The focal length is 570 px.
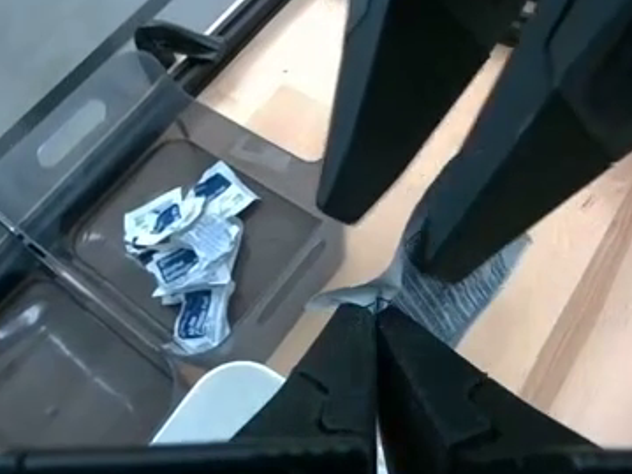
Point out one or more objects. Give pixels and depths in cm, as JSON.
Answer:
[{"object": "packet", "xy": [455, 289], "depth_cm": 10.9}]

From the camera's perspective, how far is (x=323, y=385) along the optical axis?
2.87 inches

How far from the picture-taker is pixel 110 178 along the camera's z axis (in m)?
0.420

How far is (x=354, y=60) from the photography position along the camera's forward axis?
0.116 m

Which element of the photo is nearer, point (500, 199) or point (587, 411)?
point (500, 199)

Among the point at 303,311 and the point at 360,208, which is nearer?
the point at 360,208

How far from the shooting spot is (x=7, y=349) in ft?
1.247

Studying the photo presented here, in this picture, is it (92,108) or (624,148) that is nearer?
(624,148)

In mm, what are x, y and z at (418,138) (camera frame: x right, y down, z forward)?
(23, -22, 125)

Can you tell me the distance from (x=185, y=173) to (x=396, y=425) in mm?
365

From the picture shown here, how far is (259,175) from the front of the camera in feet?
1.339

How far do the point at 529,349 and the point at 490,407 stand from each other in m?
0.289

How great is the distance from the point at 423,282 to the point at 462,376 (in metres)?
0.030

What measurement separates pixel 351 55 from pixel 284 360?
0.852 feet

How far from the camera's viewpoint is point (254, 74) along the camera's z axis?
0.465m

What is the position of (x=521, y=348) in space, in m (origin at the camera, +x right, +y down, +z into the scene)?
(0.121, 0.065, 0.332)

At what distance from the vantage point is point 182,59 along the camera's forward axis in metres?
0.463

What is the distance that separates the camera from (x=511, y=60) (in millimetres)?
90
